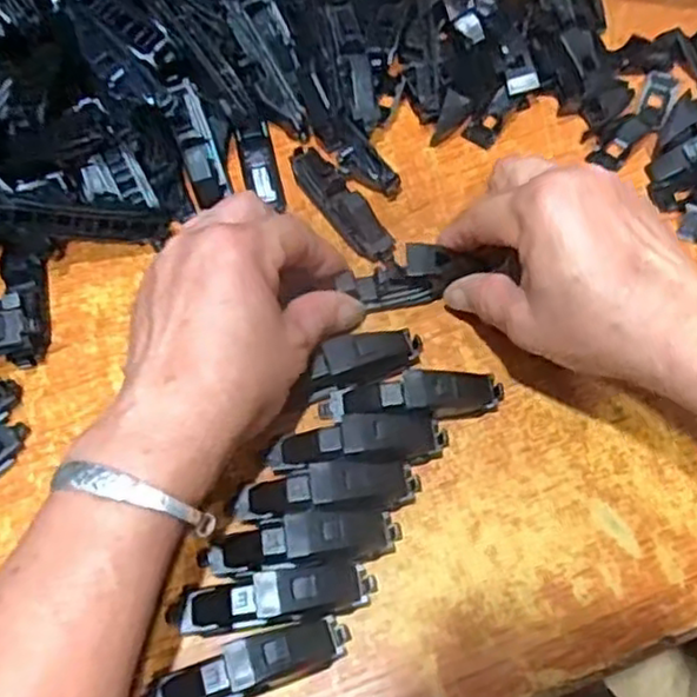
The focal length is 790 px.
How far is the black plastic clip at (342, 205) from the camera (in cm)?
40.8
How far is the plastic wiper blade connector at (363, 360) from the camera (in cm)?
36.4
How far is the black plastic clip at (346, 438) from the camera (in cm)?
34.3
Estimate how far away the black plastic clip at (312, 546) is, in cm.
32.5
